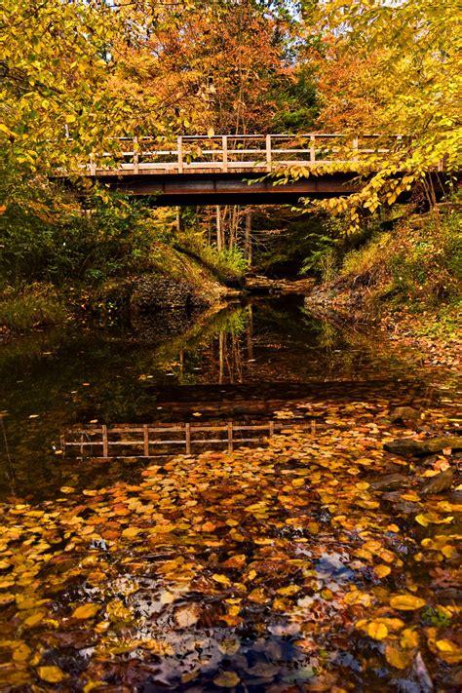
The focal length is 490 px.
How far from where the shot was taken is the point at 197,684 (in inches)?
94.5

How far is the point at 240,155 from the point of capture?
27.0 metres

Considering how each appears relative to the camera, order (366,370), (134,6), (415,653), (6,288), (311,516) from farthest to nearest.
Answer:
(6,288) > (366,370) > (134,6) > (311,516) > (415,653)

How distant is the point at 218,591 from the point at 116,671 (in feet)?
2.58

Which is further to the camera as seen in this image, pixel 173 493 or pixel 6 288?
pixel 6 288

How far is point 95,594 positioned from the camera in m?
3.10

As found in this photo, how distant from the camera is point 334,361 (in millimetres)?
10141

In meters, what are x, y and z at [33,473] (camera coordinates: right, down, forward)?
(-1.99, 1.28, 4.98)

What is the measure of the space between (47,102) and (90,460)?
4094 millimetres

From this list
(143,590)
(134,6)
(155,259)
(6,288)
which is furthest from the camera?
(155,259)

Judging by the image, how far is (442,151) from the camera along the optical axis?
704 centimetres

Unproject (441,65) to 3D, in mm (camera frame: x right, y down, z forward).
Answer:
(3204, -4282, 7547)

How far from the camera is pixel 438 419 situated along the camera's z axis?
19.9 feet

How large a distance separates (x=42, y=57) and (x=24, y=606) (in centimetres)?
660

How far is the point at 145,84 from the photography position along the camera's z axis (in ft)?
79.7

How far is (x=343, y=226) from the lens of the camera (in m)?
21.5

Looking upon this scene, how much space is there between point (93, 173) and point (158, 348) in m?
12.0

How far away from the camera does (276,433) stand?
6.00 metres

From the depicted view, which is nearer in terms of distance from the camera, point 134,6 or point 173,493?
point 173,493

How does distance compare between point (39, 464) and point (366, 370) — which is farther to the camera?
point (366, 370)

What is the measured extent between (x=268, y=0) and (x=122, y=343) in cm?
3146

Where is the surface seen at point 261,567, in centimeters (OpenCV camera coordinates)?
(20, 148, 330)

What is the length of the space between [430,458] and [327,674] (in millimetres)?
2880
